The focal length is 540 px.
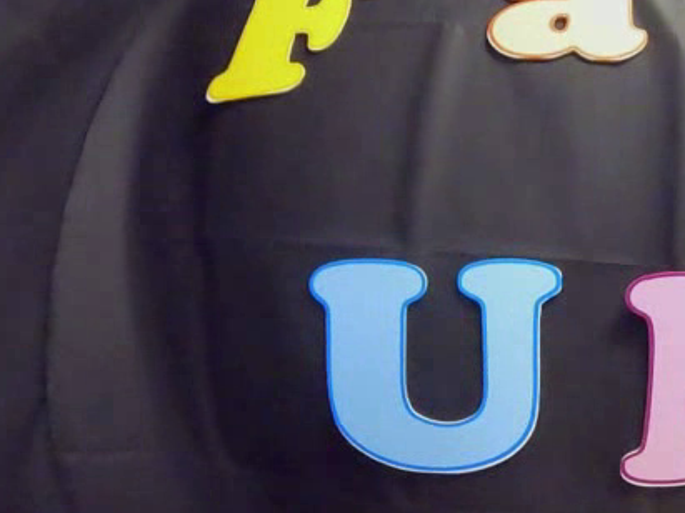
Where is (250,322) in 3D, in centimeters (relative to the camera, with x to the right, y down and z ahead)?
(-14.3, 10.4, 79.9)

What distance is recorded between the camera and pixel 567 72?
0.659m

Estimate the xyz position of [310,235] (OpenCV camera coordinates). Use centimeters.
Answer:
(-4.7, -3.4, 76.9)

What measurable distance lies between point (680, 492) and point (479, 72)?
0.712 m

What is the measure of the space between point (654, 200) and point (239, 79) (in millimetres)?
727

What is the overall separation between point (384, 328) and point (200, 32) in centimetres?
78.4

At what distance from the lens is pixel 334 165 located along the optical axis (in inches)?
30.52

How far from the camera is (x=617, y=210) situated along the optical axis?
0.593 m

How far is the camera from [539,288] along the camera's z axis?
61.0 cm

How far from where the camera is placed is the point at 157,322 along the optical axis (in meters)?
0.855

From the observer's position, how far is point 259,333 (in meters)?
0.789

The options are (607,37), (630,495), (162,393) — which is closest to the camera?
(630,495)

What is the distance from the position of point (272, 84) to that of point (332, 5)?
0.608ft

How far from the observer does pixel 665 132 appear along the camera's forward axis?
0.584 meters

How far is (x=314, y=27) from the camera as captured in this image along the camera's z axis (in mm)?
865

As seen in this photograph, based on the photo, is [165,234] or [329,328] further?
[165,234]

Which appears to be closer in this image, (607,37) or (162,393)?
(607,37)

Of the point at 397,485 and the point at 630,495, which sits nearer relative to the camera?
the point at 630,495

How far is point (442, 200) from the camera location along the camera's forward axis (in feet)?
2.273

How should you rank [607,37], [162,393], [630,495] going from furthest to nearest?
[162,393] → [607,37] → [630,495]

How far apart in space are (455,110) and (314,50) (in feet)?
0.994

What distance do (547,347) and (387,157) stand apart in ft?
1.205

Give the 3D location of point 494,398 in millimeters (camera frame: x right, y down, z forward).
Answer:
(180, 199, 614)
